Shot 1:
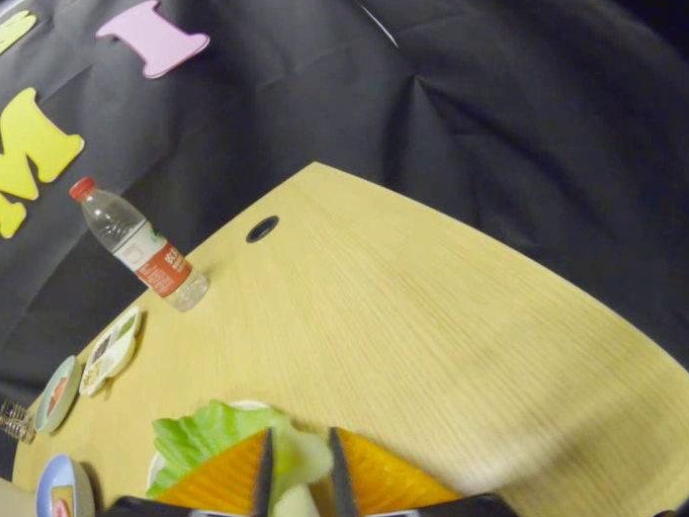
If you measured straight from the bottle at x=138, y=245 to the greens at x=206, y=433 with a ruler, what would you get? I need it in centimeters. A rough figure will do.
Around 28 cm
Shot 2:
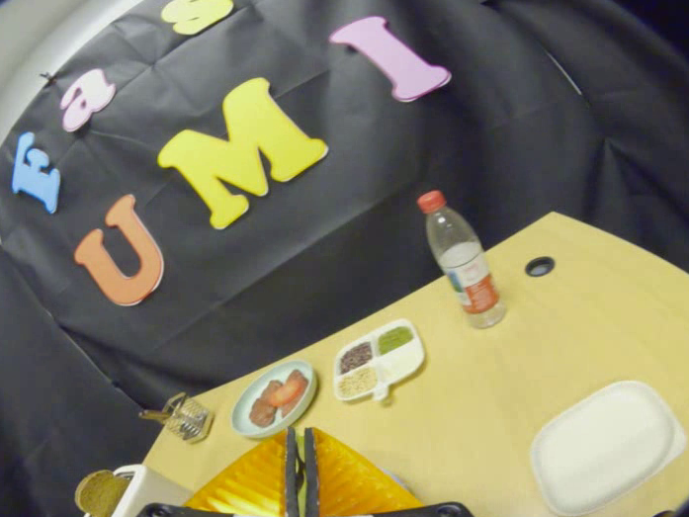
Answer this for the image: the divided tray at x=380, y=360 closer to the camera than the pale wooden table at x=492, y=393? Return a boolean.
False
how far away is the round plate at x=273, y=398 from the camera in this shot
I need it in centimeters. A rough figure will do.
Around 55 cm
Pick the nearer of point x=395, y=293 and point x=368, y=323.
Point x=368, y=323
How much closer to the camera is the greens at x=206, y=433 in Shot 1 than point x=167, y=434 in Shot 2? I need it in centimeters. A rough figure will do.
50 cm
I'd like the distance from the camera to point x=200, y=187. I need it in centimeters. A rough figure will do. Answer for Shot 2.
Around 74 cm
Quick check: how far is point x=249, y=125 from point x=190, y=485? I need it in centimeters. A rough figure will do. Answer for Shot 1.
Around 74 cm
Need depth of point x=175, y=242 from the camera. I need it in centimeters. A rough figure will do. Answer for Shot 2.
Around 78 cm
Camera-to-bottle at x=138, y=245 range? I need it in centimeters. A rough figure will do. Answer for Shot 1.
Around 32 cm
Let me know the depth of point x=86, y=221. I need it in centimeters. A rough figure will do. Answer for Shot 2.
Around 74 cm
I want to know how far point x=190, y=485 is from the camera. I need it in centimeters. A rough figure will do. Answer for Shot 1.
Around 7 cm
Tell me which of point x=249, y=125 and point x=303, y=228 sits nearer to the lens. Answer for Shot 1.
Point x=303, y=228
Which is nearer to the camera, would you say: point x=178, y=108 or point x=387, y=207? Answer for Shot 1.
Point x=387, y=207
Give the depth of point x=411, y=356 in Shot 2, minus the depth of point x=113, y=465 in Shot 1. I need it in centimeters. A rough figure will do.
29 cm
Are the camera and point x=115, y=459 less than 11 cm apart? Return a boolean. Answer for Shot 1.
False
